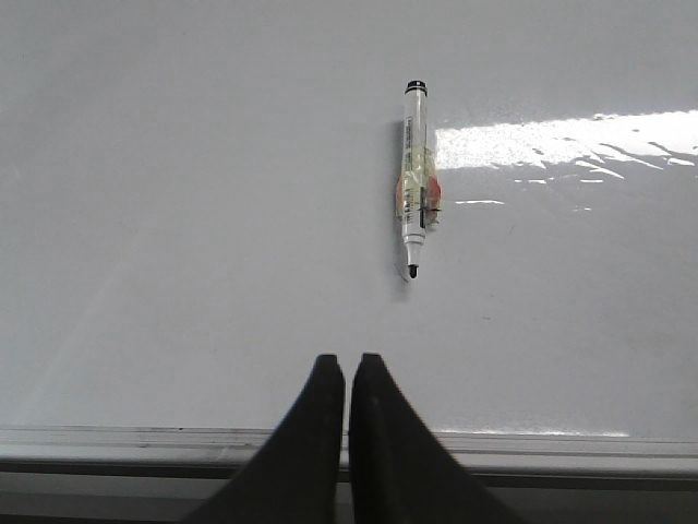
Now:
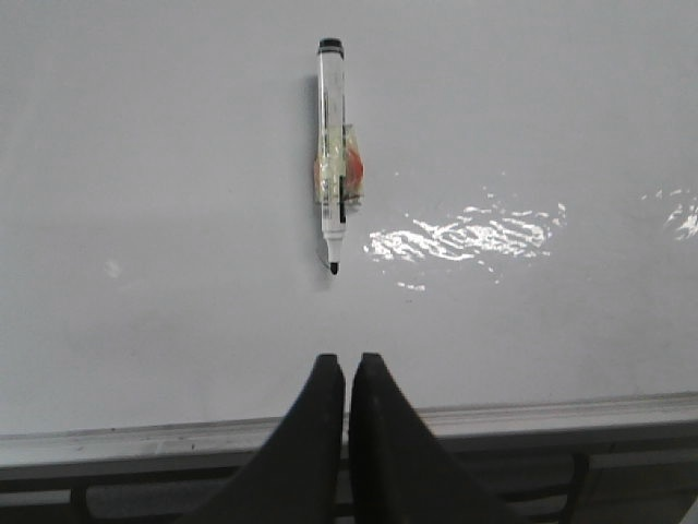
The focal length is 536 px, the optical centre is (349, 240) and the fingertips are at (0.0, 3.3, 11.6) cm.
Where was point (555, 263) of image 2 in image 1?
[641, 287]
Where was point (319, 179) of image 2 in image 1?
[400, 195]
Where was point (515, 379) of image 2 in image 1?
[604, 409]
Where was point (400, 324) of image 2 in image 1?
[478, 341]
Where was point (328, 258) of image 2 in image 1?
[407, 264]
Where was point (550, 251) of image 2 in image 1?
[636, 274]
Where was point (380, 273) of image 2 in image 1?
[457, 289]
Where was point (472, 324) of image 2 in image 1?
[555, 345]
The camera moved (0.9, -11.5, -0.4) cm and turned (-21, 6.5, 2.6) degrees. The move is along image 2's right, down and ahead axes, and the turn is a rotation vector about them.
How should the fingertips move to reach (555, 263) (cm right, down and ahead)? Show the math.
Match in image 1: (641, 287)
Lens distortion: small
Without the rotation = (641, 287) rotated by (21, -6.5, -2.6) degrees = (573, 77)
Parallax in y = 77 − 263 = -186 px
Pixels from centre = 77 − 240 = -163 px
Depth = (focal length × move down − pixels from centre × move ahead) / parallax = (536 × (-11.5) − (-163) × (-0.4)) / (-186) = (-6164 − 65.2) / (-186) = -6229.2 / (-186) = 33.5 cm
Right of the camera = (x − centre x) × depth / focal length = (555 − 349) × 33.5 / 536 = 12.9 cm
Down from the camera = (y − centre y) × depth / focal length = (263 − 240) × 33.5 / 536 = 1.4 cm
From the fingertips = (right, down, depth) − fingertips = (12.9, 1.4, 33.5) − (0.0, 3.3, 11.6) = (12.9, -1.9, 21.9) cm
If I closed now, would that point be between the fingertips? no
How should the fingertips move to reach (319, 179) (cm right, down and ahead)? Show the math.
Match in image 1: (400, 195)
Lens distortion: small
Without the rotation = (400, 195) rotated by (21, -6.5, -2.6) degrees = (333, -20)
Parallax in y = -20 − 179 = -199 px
Pixels from centre = -20 − 240 = -260 px
Depth = (focal length × move down − pixels from centre × move ahead) / parallax = (536 × (-11.5) − (-260) × (-0.4)) / (-199) = (-6164 − 104) / (-199) = -6268 / (-199) = 31.5 cm
Right of the camera = (x − centre x) × depth / focal length = (319 − 349) × 31.5 / 536 = -1.8 cm
Down from the camera = (y − centre y) × depth / focal length = (179 − 240) × 31.5 / 536 = -3.6 cm
From the fingertips = (right, down, depth) − fingertips = (-1.8, -3.6, 31.5) − (0.0, 3.3, 11.6) = (-1.8, -6.9, 19.9) cm
If I closed now, would that point be between the fingertips? no
